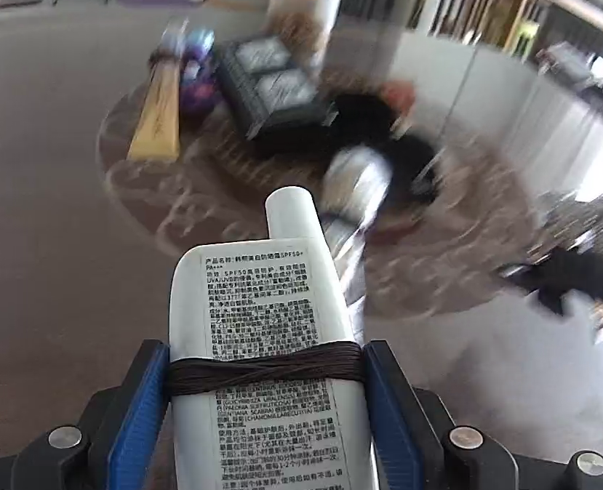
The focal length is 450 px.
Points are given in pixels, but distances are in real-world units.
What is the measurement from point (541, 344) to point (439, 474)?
0.713ft

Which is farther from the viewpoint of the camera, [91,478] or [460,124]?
[460,124]

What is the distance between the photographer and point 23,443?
0.458 ft

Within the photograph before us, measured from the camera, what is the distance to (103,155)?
0.277 m

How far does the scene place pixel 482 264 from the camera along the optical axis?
289 millimetres

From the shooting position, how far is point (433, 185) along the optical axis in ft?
0.963

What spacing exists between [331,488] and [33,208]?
225 millimetres

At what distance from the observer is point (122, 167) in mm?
272

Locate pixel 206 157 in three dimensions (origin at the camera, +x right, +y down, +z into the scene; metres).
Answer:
(-0.065, -0.061, 0.301)

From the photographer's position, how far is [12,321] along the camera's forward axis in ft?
0.576

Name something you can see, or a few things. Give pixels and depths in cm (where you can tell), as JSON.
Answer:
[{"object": "white lotion bottle", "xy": [273, 388], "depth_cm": 10.9}, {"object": "brown table", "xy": [38, 242], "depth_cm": 21.2}, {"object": "clear jar", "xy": [305, 2]}, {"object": "gold tube", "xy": [155, 118], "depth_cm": 29.2}, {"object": "black box", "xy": [273, 89], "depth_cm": 29.5}]

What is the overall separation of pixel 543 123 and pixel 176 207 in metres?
0.544

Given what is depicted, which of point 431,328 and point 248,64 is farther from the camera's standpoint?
point 248,64

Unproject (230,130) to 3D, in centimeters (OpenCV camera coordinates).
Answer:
(-5.3, -8.7, 33.2)

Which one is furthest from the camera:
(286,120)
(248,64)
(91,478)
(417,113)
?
(417,113)

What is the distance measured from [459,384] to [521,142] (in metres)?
0.372

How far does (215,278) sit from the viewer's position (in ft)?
0.419

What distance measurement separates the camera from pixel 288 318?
0.121m
